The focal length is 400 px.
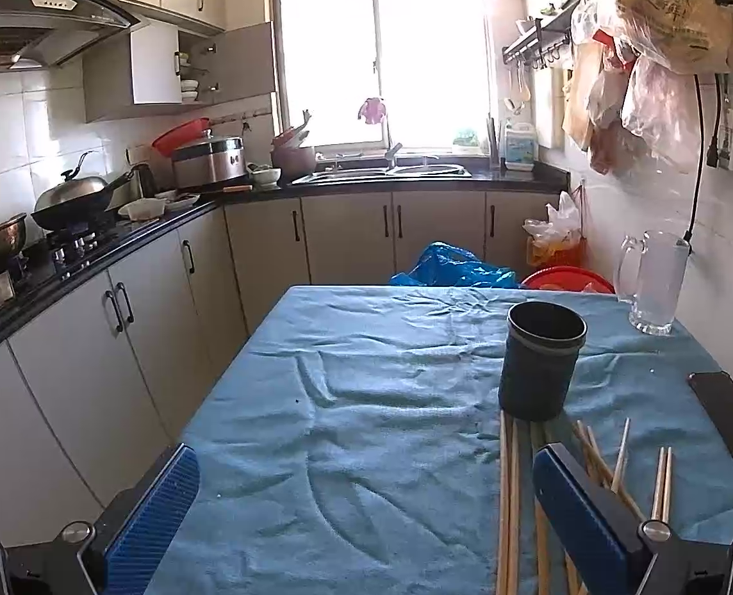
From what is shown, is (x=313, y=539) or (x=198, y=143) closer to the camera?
(x=313, y=539)

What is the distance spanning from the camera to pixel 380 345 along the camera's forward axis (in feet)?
1.72

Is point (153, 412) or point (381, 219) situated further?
point (381, 219)

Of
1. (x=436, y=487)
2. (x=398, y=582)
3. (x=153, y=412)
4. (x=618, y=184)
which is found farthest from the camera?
(x=153, y=412)

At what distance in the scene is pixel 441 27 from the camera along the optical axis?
1725mm

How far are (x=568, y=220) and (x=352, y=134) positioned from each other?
1293mm

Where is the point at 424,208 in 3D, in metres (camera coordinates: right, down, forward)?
(0.226, -0.352, 1.514)

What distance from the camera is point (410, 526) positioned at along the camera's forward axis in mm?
269

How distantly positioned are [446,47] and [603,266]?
4.720ft

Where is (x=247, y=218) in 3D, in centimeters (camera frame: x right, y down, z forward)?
(-50.8, -34.4, 162.1)

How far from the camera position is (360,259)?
5.364 ft

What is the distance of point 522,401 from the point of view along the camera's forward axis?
36.4 cm

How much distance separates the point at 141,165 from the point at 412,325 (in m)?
1.67

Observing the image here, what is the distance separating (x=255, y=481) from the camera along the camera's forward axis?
0.32m

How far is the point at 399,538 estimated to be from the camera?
259 mm

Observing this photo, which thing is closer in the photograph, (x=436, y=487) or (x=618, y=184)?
(x=436, y=487)

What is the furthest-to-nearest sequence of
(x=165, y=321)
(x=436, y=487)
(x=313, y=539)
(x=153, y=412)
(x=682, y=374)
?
1. (x=165, y=321)
2. (x=153, y=412)
3. (x=682, y=374)
4. (x=436, y=487)
5. (x=313, y=539)

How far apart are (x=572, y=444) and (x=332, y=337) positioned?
0.35 m

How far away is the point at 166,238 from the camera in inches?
47.75

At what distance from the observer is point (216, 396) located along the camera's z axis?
16.98 inches

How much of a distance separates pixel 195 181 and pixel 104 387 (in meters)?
0.99

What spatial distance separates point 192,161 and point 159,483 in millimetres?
1714

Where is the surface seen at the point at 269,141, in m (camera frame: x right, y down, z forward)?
(-0.523, -0.855, 1.988)
